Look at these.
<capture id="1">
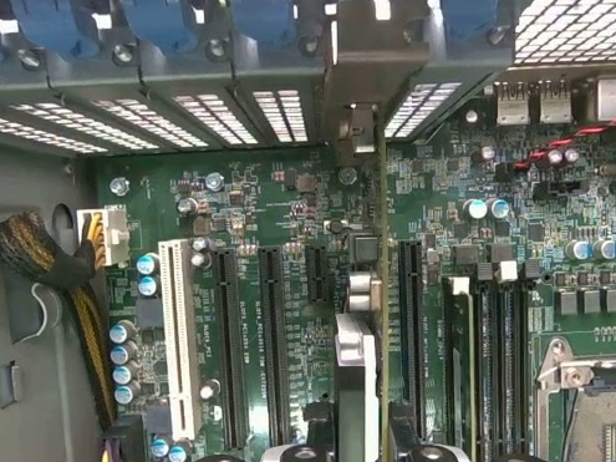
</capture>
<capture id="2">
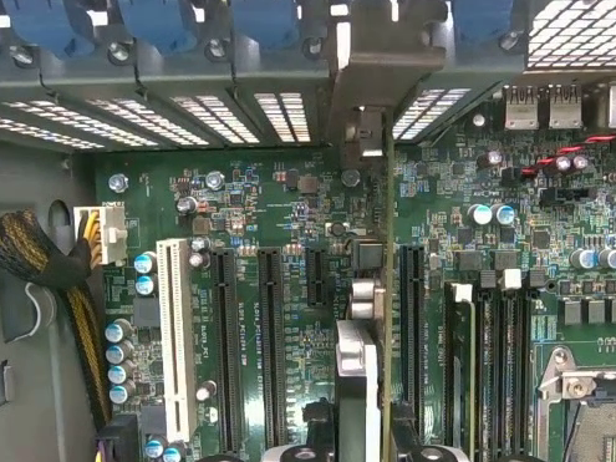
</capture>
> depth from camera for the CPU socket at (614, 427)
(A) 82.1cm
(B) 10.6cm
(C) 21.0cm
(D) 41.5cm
C
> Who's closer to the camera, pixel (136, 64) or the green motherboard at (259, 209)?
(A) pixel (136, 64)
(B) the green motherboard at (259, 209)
A
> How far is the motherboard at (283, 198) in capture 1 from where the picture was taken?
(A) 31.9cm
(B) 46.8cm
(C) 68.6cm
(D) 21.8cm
D
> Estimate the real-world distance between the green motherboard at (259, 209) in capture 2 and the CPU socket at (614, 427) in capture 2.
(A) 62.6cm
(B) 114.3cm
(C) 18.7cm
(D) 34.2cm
C
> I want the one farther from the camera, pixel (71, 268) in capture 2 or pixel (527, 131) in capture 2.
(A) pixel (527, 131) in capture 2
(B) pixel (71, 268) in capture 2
A
